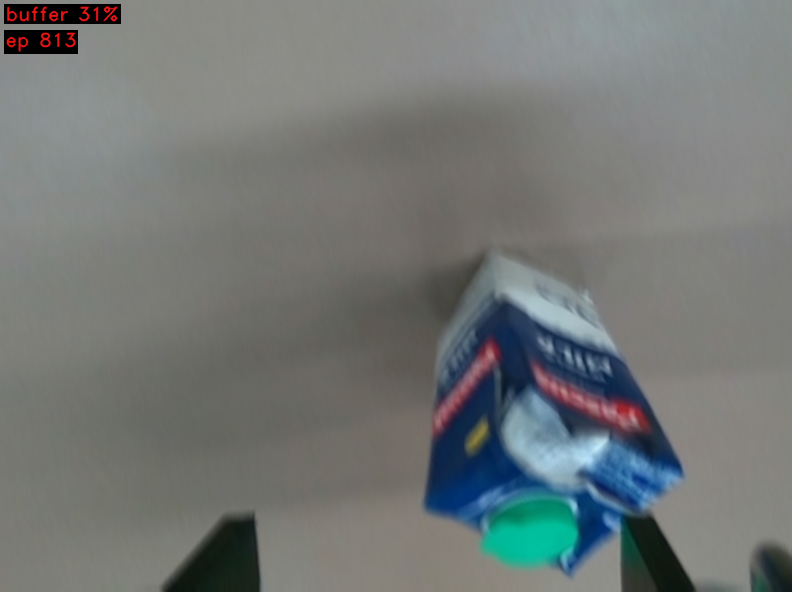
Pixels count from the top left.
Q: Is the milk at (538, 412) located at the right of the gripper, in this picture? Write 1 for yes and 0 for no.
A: 1
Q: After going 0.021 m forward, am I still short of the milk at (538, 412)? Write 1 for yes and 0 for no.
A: 1
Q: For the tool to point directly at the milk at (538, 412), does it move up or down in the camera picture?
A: Up.
